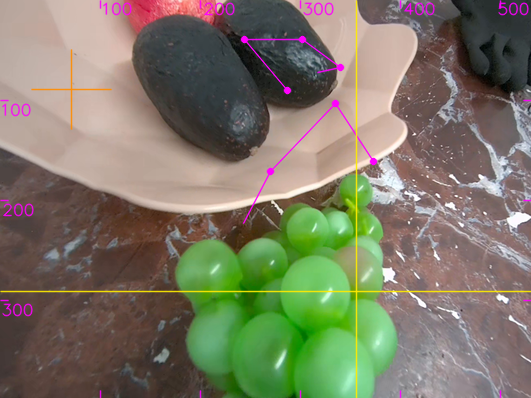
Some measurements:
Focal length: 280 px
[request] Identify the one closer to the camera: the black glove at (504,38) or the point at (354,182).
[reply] the point at (354,182)
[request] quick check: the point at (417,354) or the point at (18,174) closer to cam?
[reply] the point at (417,354)
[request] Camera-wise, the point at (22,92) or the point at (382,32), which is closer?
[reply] the point at (22,92)
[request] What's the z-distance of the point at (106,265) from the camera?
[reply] 6.1 inches
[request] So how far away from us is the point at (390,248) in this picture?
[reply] 6.7 inches
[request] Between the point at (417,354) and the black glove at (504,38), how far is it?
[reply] 14.4 inches
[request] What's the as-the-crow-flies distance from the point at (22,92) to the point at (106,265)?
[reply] 3.3 inches
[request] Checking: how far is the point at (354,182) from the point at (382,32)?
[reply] 5.4 inches
